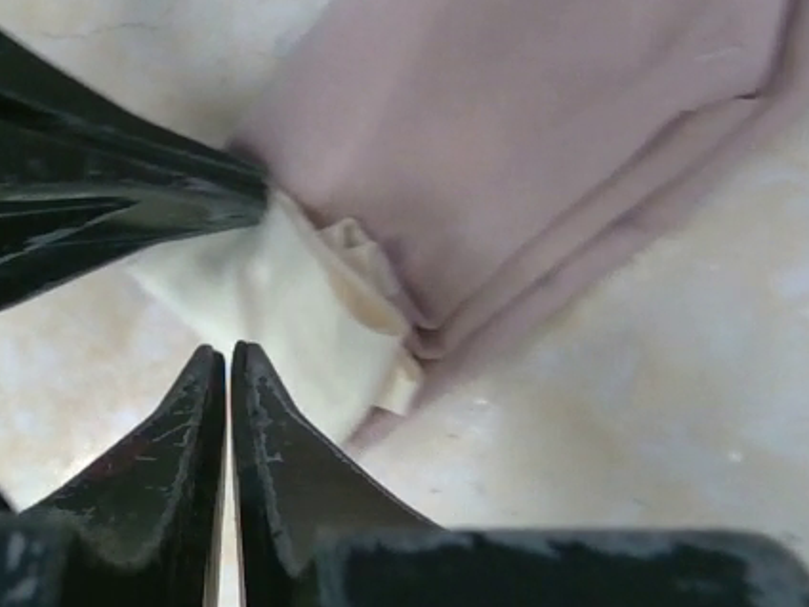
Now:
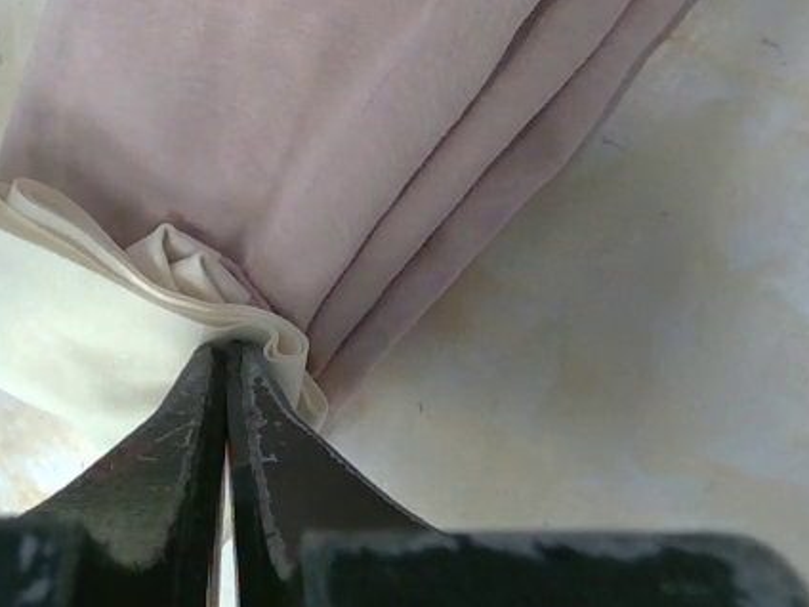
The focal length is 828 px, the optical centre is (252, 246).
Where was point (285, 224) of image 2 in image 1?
[446, 229]
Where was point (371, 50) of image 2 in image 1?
[535, 113]
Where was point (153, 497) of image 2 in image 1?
on the gripper
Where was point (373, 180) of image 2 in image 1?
[523, 204]
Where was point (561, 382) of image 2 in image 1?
[639, 373]
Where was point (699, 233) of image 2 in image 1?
[757, 272]
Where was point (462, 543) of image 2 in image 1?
on the gripper
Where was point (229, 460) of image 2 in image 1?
on the gripper
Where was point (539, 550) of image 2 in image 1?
on the gripper
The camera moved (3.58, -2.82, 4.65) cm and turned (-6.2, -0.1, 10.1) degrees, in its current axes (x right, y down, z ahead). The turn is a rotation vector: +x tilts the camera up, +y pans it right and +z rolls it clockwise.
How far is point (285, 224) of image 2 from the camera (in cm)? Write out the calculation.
In image 1: (446, 229)
Lens distortion: small
Without the rotation = (446, 229) rotated by (6.2, 0.1, -10.1) degrees = (436, 105)
Shift in x = 436 - 285 = 151 px
Pixels from centre = 436 - 252 = 184 px
Depth = (focal length * move right - pixels from centre * move ahead) / shift = (828 * 3.58 - 184 * 4.65) / 151 = (2964.24 - 855.6) / 151 = 2108.64 / 151 = 14.0 cm
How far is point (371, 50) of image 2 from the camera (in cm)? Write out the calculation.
In image 1: (535, 113)
Lens distortion: small
Without the rotation = (535, 113) rotated by (6.2, 0.1, -10.1) degrees = (508, -30)
Shift in x = 508 - 371 = 137 px
Pixels from centre = 508 - 252 = 256 px
Depth = (focal length * move right - pixels from centre * move ahead) / shift = (828 * 3.58 - 256 * 4.65) / 137 = (2964.24 - 1190.4) / 137 = 1773.84 / 137 = 12.9 cm
